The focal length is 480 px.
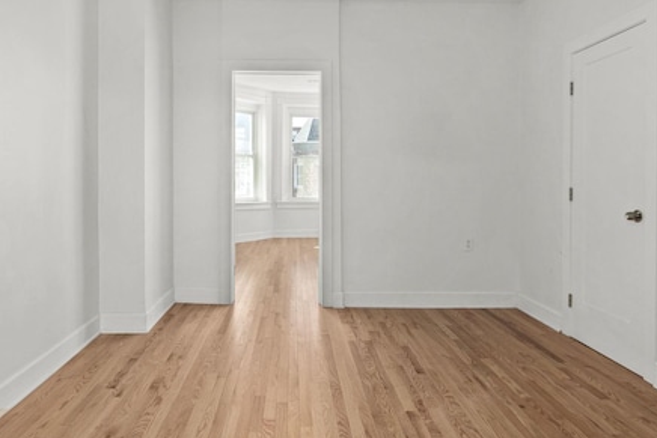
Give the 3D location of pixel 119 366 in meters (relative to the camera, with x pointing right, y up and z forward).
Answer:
(-1.33, -0.94, 3.00)

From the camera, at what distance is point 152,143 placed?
385 centimetres

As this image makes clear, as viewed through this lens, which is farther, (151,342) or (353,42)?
(353,42)

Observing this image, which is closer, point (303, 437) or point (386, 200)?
point (303, 437)

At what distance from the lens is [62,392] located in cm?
263

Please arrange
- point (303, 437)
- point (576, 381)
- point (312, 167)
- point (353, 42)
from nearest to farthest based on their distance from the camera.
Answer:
point (303, 437) < point (576, 381) < point (353, 42) < point (312, 167)

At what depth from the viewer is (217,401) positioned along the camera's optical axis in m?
2.56

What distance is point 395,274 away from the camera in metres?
4.62

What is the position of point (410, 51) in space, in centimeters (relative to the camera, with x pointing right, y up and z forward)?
(77, 159, 450)

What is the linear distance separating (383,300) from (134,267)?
228 cm

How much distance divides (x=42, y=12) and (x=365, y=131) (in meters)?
2.77

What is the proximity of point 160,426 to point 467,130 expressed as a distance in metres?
3.64

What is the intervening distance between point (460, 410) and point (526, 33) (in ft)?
11.6

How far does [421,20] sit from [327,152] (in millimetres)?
1541

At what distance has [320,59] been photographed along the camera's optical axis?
440 cm

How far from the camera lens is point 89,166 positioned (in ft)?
11.2

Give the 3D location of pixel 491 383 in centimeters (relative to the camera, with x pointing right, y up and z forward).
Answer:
(95, -96, 290)

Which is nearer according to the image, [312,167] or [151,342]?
[151,342]

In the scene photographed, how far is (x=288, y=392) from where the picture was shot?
269cm

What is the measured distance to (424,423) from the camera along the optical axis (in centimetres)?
239

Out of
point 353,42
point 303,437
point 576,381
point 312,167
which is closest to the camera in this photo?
point 303,437

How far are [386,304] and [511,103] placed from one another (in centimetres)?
226

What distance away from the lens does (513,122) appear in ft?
15.1
